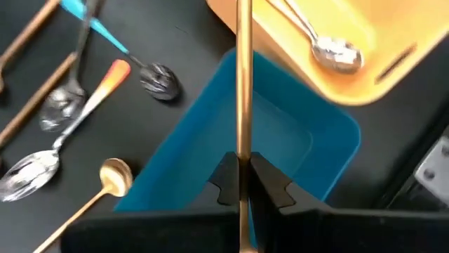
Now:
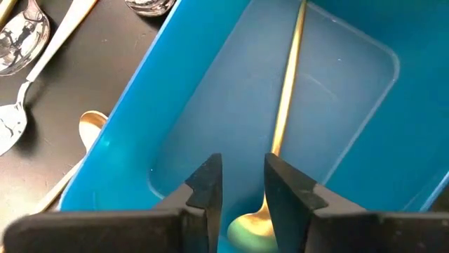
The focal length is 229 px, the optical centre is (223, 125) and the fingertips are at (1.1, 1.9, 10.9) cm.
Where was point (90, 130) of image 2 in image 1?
[111, 172]
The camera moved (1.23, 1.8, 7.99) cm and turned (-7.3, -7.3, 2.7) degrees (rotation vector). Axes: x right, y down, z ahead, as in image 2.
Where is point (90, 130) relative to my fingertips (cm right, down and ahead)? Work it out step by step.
In image 1: (111, 172)
Lens distortion: small
With the camera's turn undone = (111, 172) rotated by (7.3, 7.3, -2.7) degrees = (148, 145)
Disparity in x = 148 - 90 = 58 px
Pixels from centre = 148 - 223 = -75 px
Depth = (focal length * move right - pixels from centre * move ahead) / disparity = (229 * 1.23 - (-75) * 7.99) / 58 = (281.67 - (-599.25)) / 58 = 880.92 / 58 = 15.2 cm
Right of the camera = (x - centre x) * depth / focal length = (90 - 223) * 15.2 / 229 = -8.8 cm
Down from the camera = (y - centre y) * depth / focal length = (130 - 125) * 15.2 / 229 = 0.3 cm
From the fingertips = (right, down, depth) - fingertips = (-8.8, 0.3, 15.2) - (1.1, 1.9, 10.9) = (-9.9, -1.6, 4.3) cm
Between the fingers? no
